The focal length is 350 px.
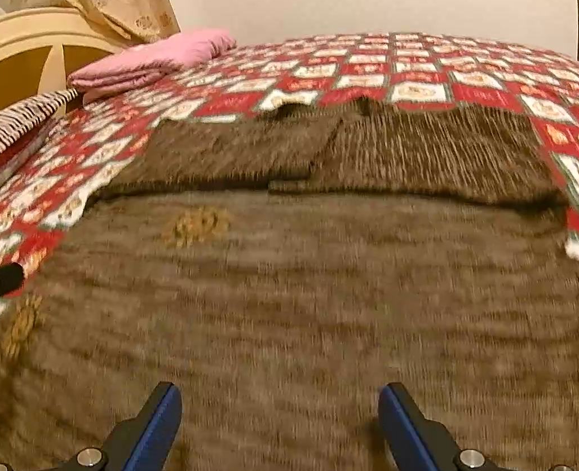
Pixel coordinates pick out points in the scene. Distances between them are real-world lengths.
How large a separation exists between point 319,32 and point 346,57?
1334 millimetres

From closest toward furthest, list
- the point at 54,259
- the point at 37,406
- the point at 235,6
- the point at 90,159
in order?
the point at 37,406 → the point at 54,259 → the point at 90,159 → the point at 235,6

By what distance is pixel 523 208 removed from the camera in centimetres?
19.3

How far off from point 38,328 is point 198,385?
148 mm

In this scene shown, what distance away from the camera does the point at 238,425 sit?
13.0 centimetres

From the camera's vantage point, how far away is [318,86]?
542 mm

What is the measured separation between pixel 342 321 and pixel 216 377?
0.216 feet

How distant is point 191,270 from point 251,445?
118mm

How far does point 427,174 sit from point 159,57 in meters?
1.050

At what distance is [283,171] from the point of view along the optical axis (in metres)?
0.276

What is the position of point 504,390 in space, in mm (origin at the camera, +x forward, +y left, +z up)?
(112, -90, -59)

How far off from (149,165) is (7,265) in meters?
0.218

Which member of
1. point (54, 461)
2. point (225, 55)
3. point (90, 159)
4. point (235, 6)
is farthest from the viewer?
point (235, 6)

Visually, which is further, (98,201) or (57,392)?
(98,201)

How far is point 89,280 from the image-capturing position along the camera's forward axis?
224 millimetres

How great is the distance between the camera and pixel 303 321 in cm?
16.5

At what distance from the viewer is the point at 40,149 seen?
741 millimetres

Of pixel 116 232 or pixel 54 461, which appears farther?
pixel 116 232

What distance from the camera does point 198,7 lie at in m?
1.686

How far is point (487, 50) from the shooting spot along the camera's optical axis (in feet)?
2.524

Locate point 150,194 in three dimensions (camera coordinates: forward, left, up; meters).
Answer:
(0.315, 0.133, 0.043)

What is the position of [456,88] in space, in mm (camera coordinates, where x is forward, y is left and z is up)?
(424, -235, 218)
